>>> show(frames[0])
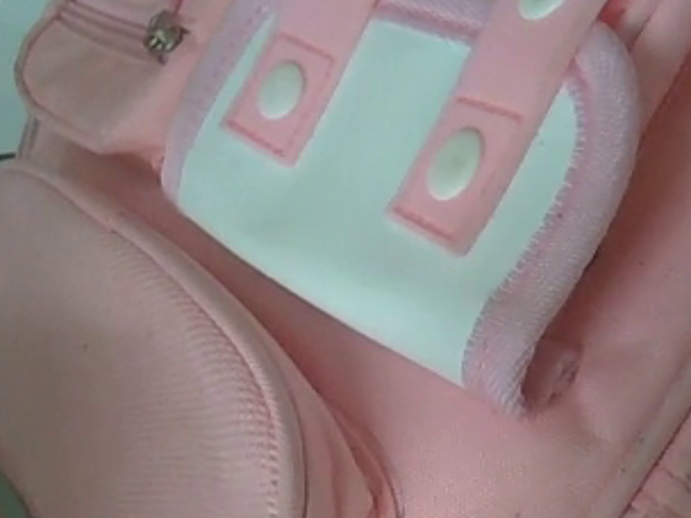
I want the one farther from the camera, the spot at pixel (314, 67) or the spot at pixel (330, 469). the spot at pixel (314, 67)
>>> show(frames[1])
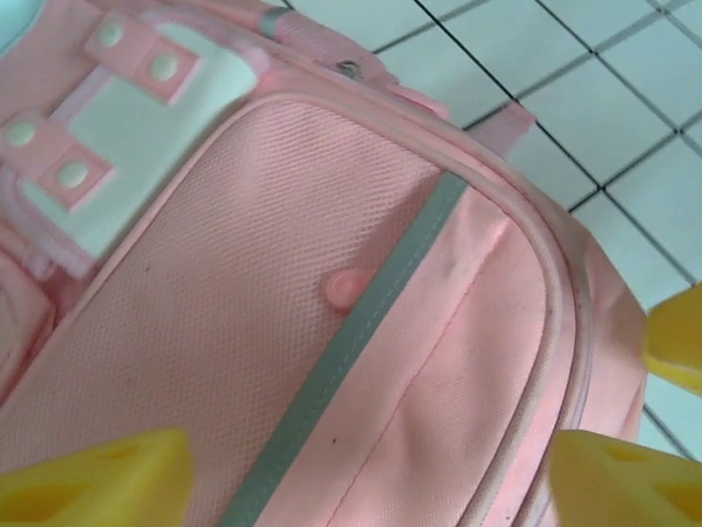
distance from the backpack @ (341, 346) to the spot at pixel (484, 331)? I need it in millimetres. approx. 46 mm
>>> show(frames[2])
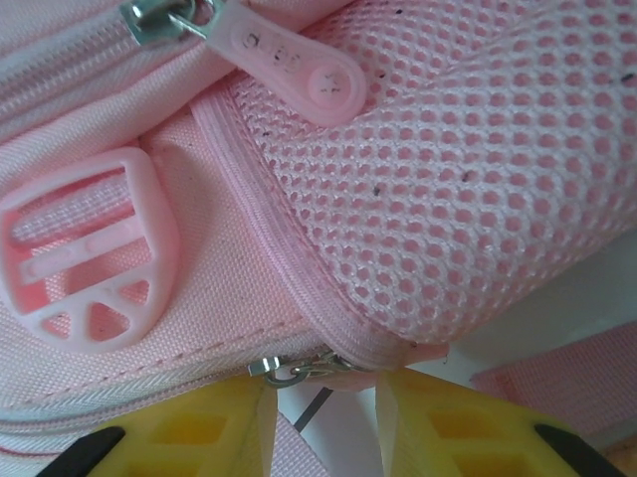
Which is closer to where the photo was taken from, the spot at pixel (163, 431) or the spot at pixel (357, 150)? the spot at pixel (163, 431)
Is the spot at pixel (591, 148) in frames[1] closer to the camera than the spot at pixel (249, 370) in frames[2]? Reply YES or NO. NO
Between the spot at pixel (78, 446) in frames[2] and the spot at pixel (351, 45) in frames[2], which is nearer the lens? the spot at pixel (78, 446) in frames[2]
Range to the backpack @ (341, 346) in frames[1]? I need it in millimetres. approx. 152 mm
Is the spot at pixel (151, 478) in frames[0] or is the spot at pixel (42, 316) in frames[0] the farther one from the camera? the spot at pixel (42, 316) in frames[0]
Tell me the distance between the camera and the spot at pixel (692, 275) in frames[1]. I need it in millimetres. approx. 348 mm
